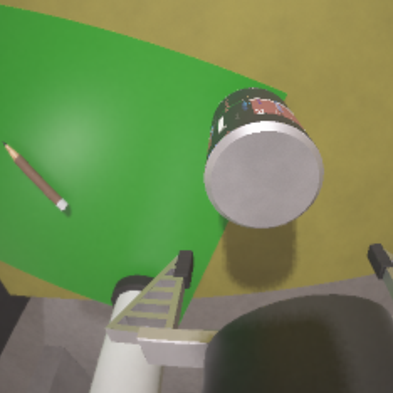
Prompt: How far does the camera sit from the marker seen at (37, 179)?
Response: 31.5 cm

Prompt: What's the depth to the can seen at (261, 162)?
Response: 17.4 cm

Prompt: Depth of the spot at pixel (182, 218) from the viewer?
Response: 33.5 cm

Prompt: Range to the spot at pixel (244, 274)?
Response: 37.3 cm

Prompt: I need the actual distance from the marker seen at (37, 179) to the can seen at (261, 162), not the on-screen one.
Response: 25.6 cm

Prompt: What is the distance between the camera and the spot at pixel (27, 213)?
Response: 35.5 cm

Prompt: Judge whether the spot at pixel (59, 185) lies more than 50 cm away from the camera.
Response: nope

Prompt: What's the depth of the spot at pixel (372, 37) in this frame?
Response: 22.0 cm

